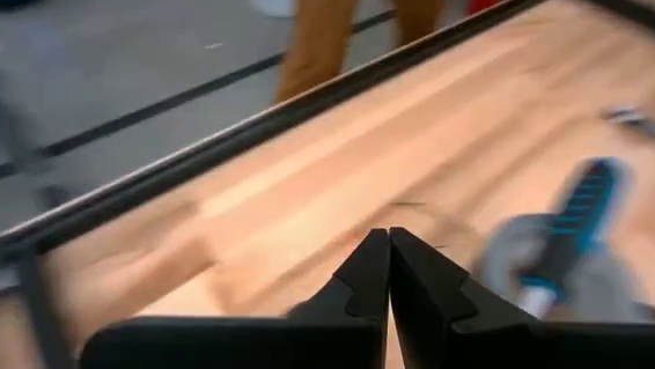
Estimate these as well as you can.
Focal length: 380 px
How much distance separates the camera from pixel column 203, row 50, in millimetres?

Around 1885 millimetres.

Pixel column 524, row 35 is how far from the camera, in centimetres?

Around 57.3 centimetres.

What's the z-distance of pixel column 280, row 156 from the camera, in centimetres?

Around 41.2 centimetres.

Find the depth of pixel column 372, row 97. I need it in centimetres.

Around 47.5 centimetres.

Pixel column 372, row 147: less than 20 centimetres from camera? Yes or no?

No.

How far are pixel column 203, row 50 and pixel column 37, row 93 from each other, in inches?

Around 28.6 inches.

